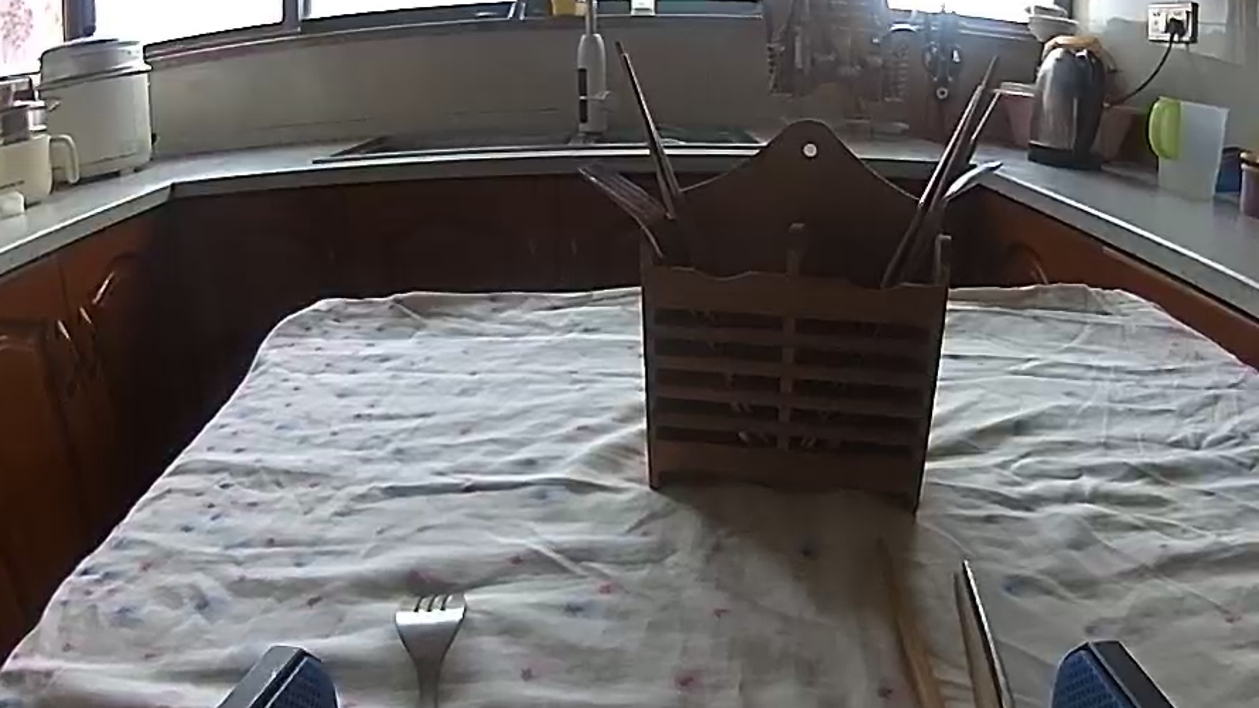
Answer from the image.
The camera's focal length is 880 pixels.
If this image were displayed normally, would the kettle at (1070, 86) show up on the right or left half? Answer: right
If you guide a person facing the camera toward the kettle by clock directions, with 12 straight ahead, is it closer to 9 o'clock or 3 o'clock? Answer: 9 o'clock
